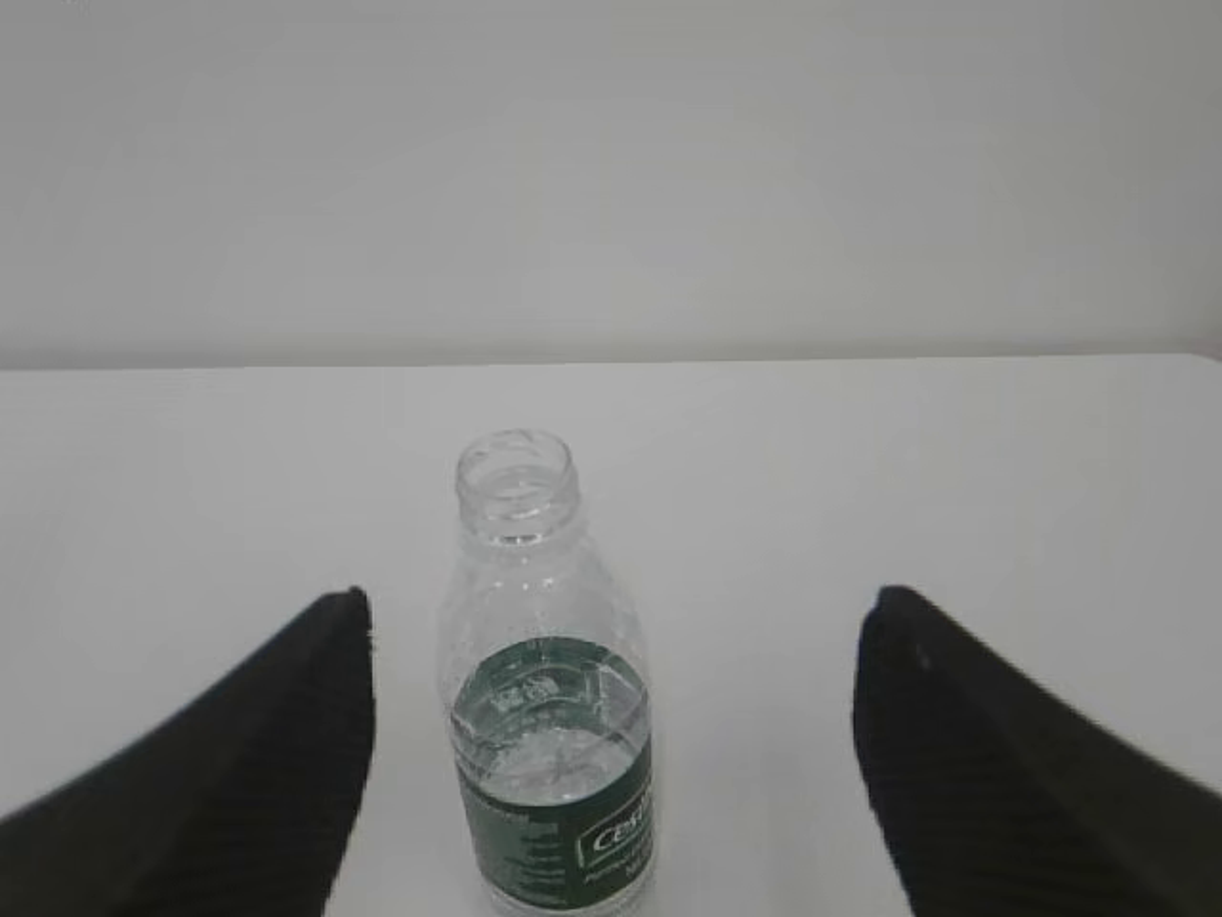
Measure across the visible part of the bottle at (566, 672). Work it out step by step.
Actual size: about 5.7 cm
Endpoints: (440, 683), (646, 666)
Size in the image = sqrt((646 - 440)^2 + (683 - 666)^2) = 207 px
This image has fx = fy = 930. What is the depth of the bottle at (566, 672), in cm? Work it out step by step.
Depth = focal length * actual size / size in the image = 930 * 5.7 / 207 = 25.6 cm
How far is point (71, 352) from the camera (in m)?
0.608
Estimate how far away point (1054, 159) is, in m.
0.516
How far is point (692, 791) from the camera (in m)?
0.336
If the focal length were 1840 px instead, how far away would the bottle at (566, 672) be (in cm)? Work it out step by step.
Depth = focal length * actual size / size in the image = 1840 * 5.7 / 207 = 50.7 cm
